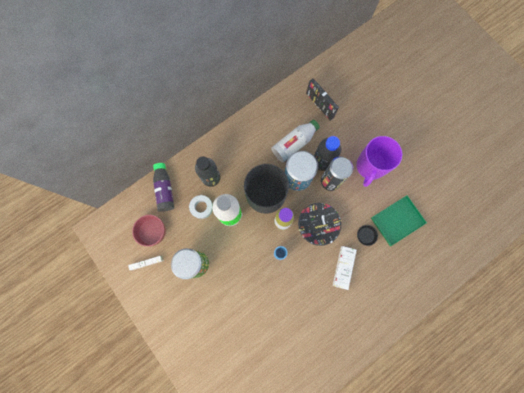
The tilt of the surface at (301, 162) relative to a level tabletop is 0°.
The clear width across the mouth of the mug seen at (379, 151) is 3 inches.
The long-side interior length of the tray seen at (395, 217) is 4 inches.
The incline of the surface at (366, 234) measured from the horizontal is 0°.
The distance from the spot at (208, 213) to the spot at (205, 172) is 5 inches.
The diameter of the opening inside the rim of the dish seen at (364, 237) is 2 inches.
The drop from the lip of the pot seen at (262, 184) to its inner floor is 3 inches.
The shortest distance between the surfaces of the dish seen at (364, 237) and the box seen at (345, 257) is 1 inch.
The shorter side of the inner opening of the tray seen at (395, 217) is 3 inches.
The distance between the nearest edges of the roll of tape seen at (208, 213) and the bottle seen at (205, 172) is 1 inch.
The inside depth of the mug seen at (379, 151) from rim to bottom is 4 inches.
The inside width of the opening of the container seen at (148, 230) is 3 inches.
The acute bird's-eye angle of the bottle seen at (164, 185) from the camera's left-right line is 78°.
